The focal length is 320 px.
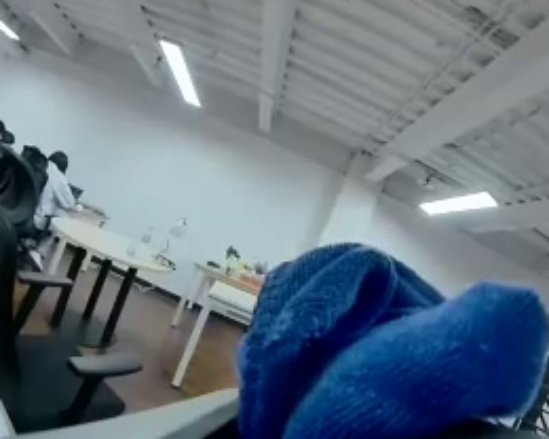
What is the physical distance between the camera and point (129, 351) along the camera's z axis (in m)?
2.252

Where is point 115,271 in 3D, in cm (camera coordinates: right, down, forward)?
(-211.5, 67.5, 399.6)

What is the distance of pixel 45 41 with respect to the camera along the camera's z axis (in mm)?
4041

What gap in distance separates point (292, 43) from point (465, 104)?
5.213 feet

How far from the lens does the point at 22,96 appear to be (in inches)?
157.58

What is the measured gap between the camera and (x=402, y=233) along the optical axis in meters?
4.017

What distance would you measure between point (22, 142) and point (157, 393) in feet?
13.896

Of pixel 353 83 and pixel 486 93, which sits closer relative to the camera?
pixel 486 93

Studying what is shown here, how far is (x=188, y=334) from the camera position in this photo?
3152 mm

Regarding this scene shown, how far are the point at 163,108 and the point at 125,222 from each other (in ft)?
5.193

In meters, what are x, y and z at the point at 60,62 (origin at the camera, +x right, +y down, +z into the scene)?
(-3.210, -2.330, 4.040)

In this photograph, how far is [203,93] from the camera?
4084mm

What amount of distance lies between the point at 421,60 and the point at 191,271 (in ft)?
11.245

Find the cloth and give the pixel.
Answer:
(366, 374)

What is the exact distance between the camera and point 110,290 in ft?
10.802

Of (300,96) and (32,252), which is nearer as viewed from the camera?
(32,252)

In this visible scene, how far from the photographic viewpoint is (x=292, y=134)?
409.6cm
